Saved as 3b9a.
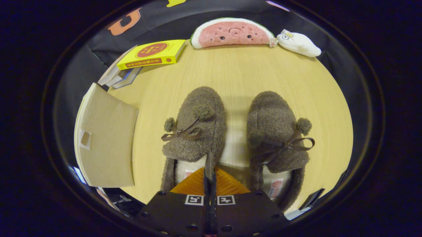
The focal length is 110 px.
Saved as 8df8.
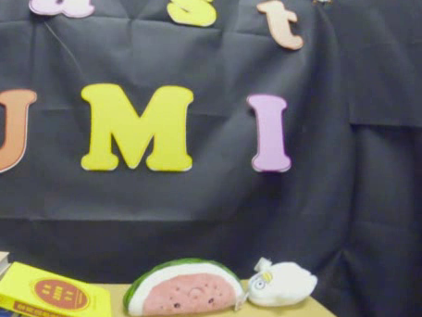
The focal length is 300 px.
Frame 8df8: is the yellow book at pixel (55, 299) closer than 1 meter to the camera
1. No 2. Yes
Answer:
2
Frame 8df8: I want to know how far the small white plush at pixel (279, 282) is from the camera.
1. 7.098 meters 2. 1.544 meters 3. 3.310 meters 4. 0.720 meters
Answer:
4
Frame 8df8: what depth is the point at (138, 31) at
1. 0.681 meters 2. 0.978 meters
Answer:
2
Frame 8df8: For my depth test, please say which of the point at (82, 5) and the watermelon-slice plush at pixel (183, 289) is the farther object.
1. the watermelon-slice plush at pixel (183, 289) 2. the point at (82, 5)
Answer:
2
